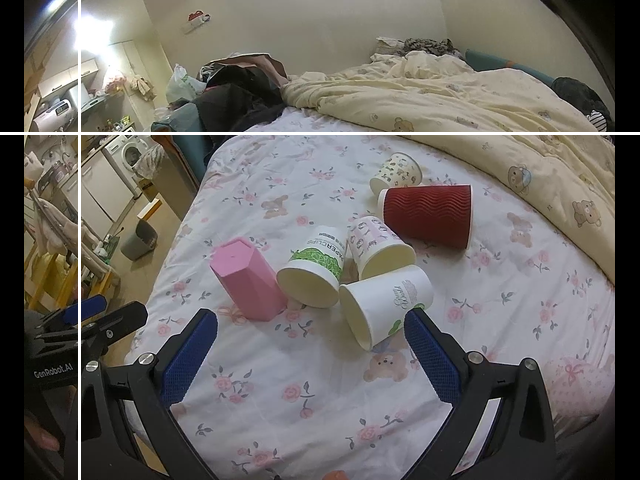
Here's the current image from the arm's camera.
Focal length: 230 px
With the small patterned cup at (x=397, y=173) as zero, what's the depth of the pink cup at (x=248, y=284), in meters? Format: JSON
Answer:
{"estimate_m": -0.099}
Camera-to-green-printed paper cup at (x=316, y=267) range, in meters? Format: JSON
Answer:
{"estimate_m": 0.230}
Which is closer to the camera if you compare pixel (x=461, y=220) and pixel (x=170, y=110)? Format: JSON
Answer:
{"estimate": "pixel (x=461, y=220)"}
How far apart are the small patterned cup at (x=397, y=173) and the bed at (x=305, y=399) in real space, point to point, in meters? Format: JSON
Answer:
{"estimate_m": 0.330}
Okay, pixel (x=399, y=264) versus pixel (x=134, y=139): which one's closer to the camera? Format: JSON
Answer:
{"estimate": "pixel (x=399, y=264)"}
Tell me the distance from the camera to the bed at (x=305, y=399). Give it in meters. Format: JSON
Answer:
{"estimate_m": 0.194}
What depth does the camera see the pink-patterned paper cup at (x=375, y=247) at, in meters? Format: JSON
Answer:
{"estimate_m": 0.225}
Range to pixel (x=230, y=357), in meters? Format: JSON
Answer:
{"estimate_m": 0.239}
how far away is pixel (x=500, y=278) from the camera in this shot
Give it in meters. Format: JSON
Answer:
{"estimate_m": 0.212}
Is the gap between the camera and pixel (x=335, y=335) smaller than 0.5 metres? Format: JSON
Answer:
{"estimate": true}
